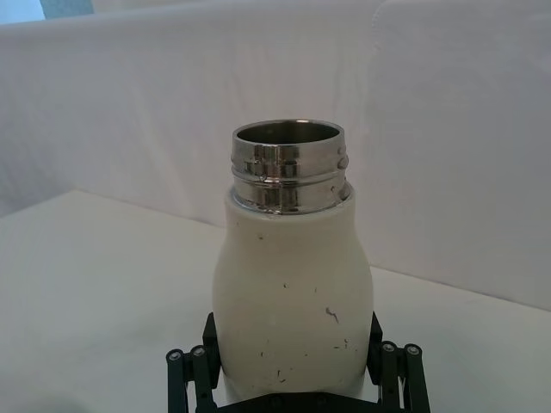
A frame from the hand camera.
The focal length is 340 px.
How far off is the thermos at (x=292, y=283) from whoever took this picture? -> The camera is 11.8 centimeters from the thermos at (x=292, y=283).
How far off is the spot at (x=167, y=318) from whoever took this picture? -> The camera is 35.7 centimeters from the spot at (x=167, y=318).
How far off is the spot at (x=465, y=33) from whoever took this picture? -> The camera is 27.5 centimeters from the spot at (x=465, y=33).
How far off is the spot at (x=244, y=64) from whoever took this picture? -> The camera is 38.5 centimeters from the spot at (x=244, y=64).
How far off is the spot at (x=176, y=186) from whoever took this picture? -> The camera is 53.3 centimeters from the spot at (x=176, y=186).
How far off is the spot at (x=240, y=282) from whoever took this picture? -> The camera is 12.5 centimeters from the spot at (x=240, y=282).
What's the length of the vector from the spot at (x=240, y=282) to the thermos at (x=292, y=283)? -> Somewhere around 2.0 centimeters.
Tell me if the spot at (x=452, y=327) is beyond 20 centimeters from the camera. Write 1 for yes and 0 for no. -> 1
